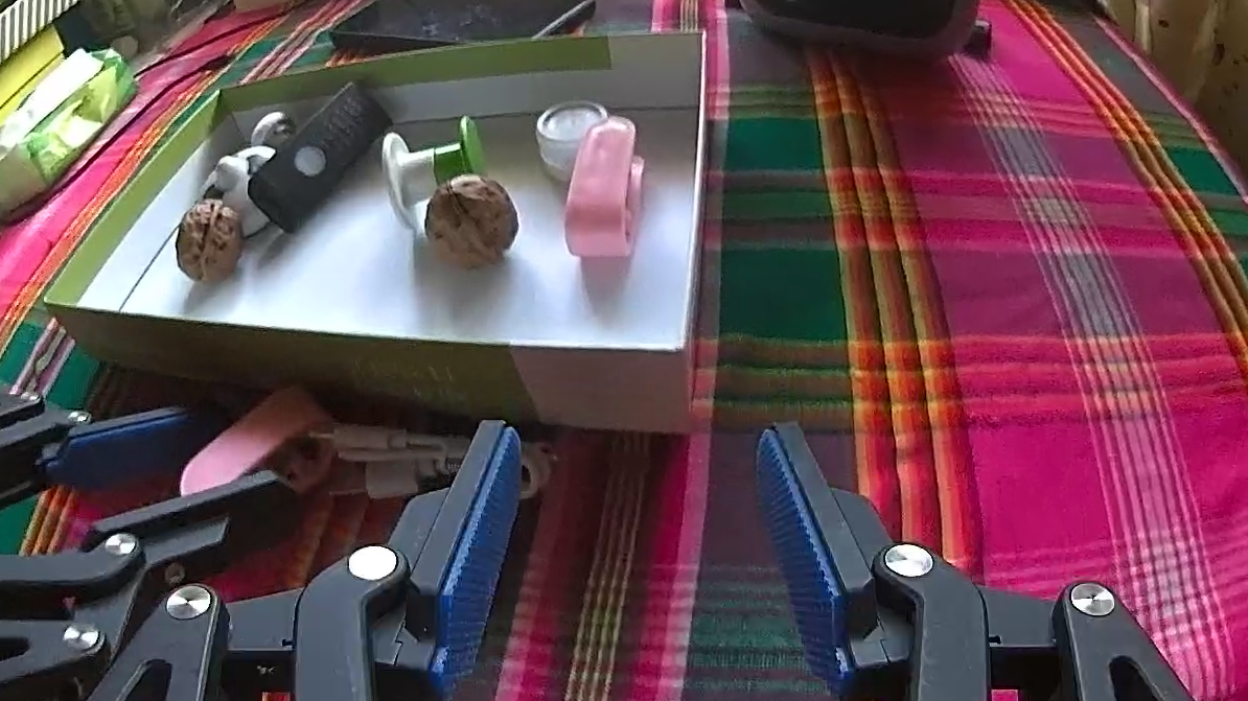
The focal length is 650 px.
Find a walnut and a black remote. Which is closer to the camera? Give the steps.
Walnut: at (471, 224), depth ≈ 18.4 cm
Black remote: at (344, 130), depth ≈ 23.9 cm
Compare the depths: 18.4 < 23.9
Closer: walnut
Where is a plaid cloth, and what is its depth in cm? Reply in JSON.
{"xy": [1030, 318], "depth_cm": 16.7}
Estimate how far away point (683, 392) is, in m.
0.14
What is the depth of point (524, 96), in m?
0.26
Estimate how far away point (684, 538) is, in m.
0.14
